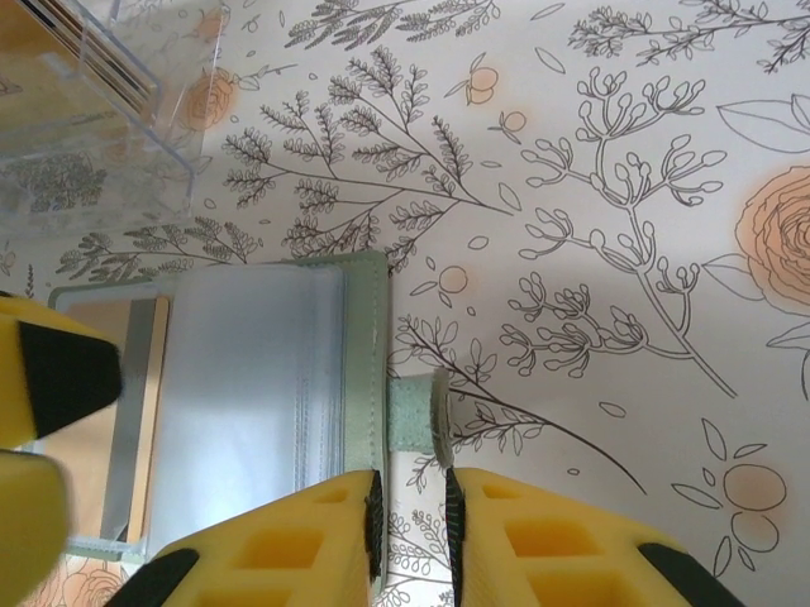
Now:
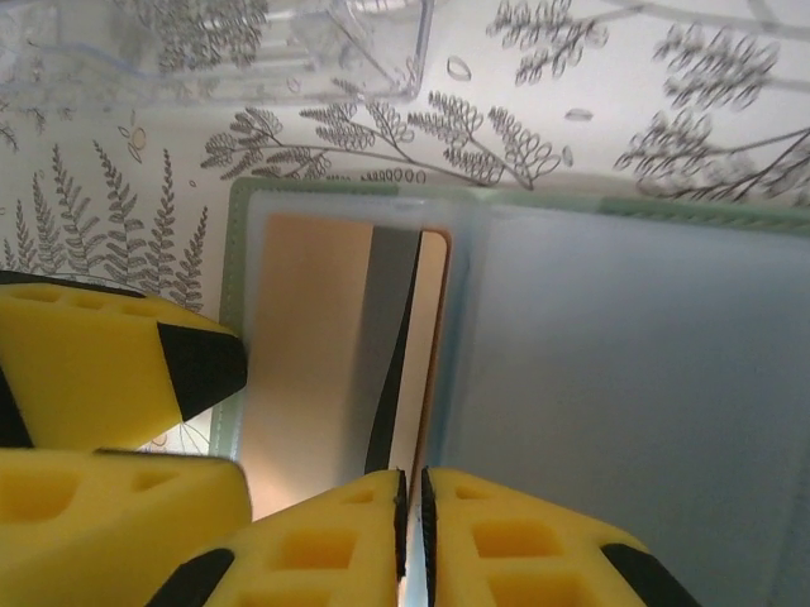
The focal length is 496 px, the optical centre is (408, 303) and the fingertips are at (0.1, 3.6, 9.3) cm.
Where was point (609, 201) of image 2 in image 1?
[279, 261]
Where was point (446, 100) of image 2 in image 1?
[203, 220]
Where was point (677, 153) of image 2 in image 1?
[306, 235]
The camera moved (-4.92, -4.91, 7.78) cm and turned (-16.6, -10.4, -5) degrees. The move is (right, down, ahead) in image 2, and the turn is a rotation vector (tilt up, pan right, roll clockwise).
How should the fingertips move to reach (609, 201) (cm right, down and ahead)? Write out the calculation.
Match in image 1: (279, 261)
Lens distortion: small
Corrected for the turn = (279, 261) rotated by (16.6, 10.4, 5) degrees = (377, 104)
Parallax in x = 377 − 609 = -232 px
Pixels from centre = 377 − 408 = -31 px
Depth = (focal length × move right − pixels from centre × move ahead) ÷ parallax = (496 × (-4.92) − (-31) × 7.78) ÷ (-232) = (-2440.32 − (-241.18)) ÷ (-232) = -2199.14 ÷ (-232) = 9.5 cm
Right of the camera = (x − centre x) × depth ÷ focal length = (609 − 408) × 9.5 ÷ 496 = 3.8 cm
Down from the camera = (y − centre y) × depth ÷ focal length = (201 − 303) × 9.5 ÷ 496 = -2.0 cm
Offset = (right, down, depth) − fingertips = (3.8, -2.0, 9.5) − (0.1, 3.6, 9.3) = (3.7, -5.6, 0.2) cm
If I closed now, would that point be between the fingertips? no
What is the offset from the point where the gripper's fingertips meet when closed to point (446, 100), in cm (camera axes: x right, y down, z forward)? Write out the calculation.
Match in image 1: (203, 220)
Lens distortion: small
Corrected for the turn = (203, 220) rotated by (16.6, 10.4, 5) degrees = (302, 55)
Parallax in x = 302 − 446 = -144 px
Pixels from centre = 302 − 408 = -106 px
Depth = (focal length × move right − pixels from centre × move ahead) ÷ parallax = (496 × (-4.92) − (-106) × 7.78) ÷ (-144) = (-2440.32 − (-824.68)) ÷ (-144) = -1615.64 ÷ (-144) = 11.2 cm
Right of the camera = (x − centre x) × depth ÷ focal length = (446 − 408) × 11.2 ÷ 496 = 0.9 cm
Down from the camera = (y − centre y) × depth ÷ focal length = (100 − 303) × 11.2 ÷ 496 = -4.6 cm
Offset = (right, down, depth) − fingertips = (0.9, -4.6, 11.2) − (0.1, 3.6, 9.3) = (0.8, -8.2, 1.9) cm
If I closed now, would that point be between the fingertips? no
